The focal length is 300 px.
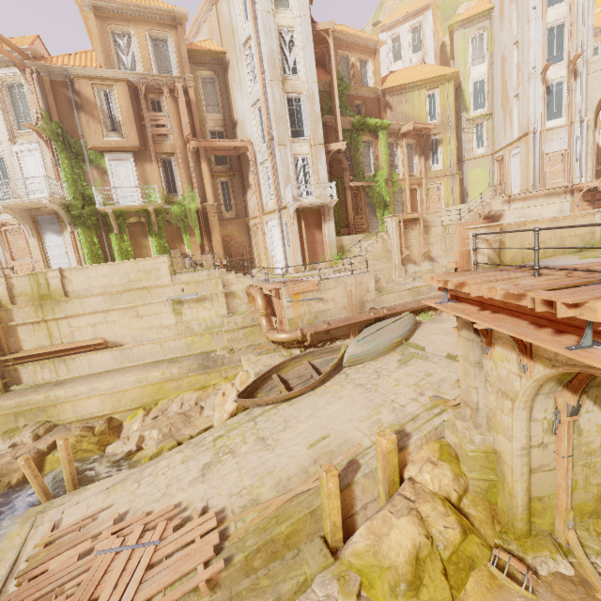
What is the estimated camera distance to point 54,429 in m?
13.8

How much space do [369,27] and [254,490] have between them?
233 feet

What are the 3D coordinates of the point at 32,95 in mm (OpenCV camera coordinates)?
(-15307, -11715, 17156)

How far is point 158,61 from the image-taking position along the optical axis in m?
20.3

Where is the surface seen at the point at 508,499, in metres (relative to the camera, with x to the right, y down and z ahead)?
(4.99, 4.76, 7.21)

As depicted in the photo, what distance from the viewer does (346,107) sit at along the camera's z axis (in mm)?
26531

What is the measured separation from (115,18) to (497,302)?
87.9ft

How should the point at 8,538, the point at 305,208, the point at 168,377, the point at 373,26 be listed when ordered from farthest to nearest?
the point at 373,26, the point at 305,208, the point at 168,377, the point at 8,538

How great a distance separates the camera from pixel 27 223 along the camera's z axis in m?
18.5

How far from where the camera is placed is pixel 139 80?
63.8ft

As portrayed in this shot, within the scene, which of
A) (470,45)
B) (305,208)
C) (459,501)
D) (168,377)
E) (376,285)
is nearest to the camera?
(459,501)

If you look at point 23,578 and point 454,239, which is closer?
point 23,578

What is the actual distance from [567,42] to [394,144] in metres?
12.9

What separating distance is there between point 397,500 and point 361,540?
4.23 ft

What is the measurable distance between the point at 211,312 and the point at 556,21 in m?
32.0

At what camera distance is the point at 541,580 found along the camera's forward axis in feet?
21.2

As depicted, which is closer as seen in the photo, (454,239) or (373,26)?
(454,239)

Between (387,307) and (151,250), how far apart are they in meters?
16.2

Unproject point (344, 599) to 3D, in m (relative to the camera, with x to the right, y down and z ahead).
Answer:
(0.96, 6.59, 6.62)

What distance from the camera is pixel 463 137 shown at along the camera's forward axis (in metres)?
29.6

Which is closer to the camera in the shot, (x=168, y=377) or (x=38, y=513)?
(x=38, y=513)

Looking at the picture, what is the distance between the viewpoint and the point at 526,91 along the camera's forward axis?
23.4 m

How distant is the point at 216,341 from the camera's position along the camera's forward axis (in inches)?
680
